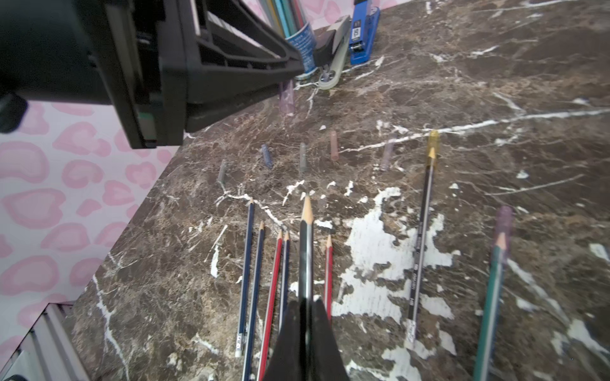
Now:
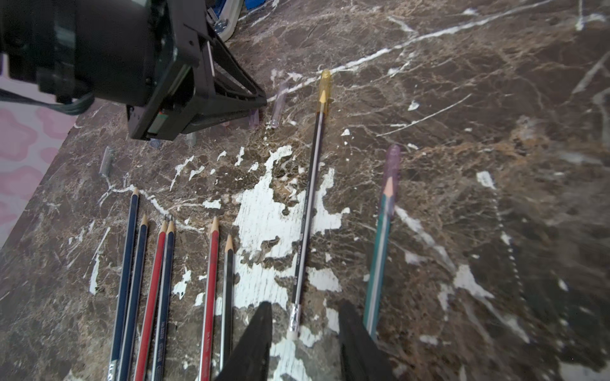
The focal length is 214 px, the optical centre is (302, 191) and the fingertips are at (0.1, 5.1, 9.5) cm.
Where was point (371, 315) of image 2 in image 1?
[488, 346]
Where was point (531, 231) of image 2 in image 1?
out of view
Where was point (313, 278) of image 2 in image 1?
[425, 303]
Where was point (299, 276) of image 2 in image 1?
[416, 299]
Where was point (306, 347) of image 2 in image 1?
[421, 358]
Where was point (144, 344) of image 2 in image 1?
[268, 327]
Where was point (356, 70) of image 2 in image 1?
[463, 134]
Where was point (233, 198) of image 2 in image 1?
[343, 222]
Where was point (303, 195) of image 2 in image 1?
[413, 232]
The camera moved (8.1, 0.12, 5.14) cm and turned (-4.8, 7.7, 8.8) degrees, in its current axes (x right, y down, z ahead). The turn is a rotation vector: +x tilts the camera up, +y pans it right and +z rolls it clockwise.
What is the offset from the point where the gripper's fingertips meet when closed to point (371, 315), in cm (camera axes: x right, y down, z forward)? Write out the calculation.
Match in image 1: (488, 346)
Lens distortion: small
Corrected for the turn = (488, 346) rotated by (4.8, -7.7, -8.8) degrees = (452, 283)
Shift in x = 452 − 371 = 81 px
Pixels from centre = 452 − 302 = 150 px
Depth = (focal length × move right − pixels from centre × move ahead) ÷ shift = (214 × 8.1 − 150 × 5.14) ÷ 81 = (1733.4 − 771) ÷ 81 = 962.4 ÷ 81 = 11.9 cm
Right of the camera ≈ 3.8 cm
Down from the camera ≈ 6.5 cm
Offset = (right, down, depth) − fingertips = (3.8, 6.5, 11.9) − (0.1, 5.1, 9.5) = (3.7, 1.4, 2.4) cm
Would the fingertips close on that exact spot? no
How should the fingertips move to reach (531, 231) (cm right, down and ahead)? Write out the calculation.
Match in image 1: out of view, so can't triangulate
Depth by eye ≈ 11.1 cm
Right of the camera ≈ 11.9 cm
Down from the camera ≈ 1.9 cm
Offset = (right, down, depth) − fingertips = (11.9, 1.9, 11.1) − (0.1, 5.1, 9.5) = (11.8, -3.2, 1.6) cm
Would the fingertips close on that exact spot? no
